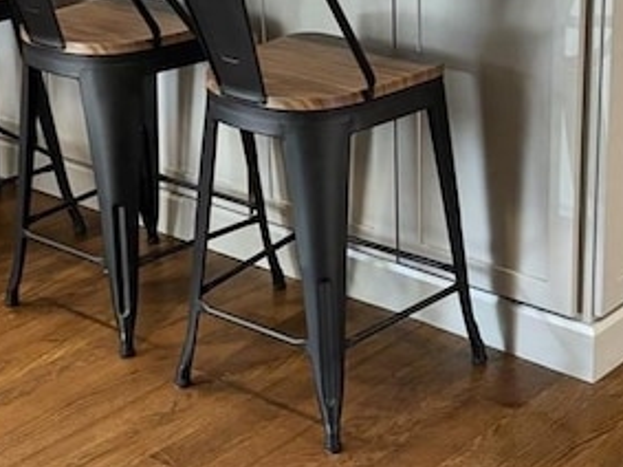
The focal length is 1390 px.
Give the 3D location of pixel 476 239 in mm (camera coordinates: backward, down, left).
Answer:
(-2688, 10, -320)

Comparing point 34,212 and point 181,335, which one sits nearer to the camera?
point 181,335

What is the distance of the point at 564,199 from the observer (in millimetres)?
2514

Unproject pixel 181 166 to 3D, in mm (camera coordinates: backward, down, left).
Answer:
(-3231, -156, 301)

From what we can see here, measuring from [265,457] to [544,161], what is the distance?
73cm

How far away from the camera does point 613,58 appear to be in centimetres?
239

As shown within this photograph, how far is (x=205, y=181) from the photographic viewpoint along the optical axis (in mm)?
2507

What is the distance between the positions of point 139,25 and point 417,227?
2.24ft

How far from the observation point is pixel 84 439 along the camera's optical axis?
97.8 inches

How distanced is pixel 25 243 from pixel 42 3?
55 centimetres

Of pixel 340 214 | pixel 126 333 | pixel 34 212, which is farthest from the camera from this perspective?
pixel 34 212

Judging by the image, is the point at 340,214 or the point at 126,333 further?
the point at 126,333

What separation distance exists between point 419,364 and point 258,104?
0.66m

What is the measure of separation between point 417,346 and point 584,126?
58cm

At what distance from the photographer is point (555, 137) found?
2.48 meters

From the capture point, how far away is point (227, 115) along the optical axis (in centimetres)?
237

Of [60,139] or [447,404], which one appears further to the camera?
[60,139]

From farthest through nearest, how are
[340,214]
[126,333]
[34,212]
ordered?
1. [34,212]
2. [126,333]
3. [340,214]

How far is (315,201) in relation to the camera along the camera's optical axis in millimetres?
2319

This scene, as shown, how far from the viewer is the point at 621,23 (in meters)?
2.39

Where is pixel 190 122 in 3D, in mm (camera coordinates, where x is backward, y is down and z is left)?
(-3174, -254, 276)

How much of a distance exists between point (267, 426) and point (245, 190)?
0.76m

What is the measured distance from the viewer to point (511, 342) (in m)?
2.70
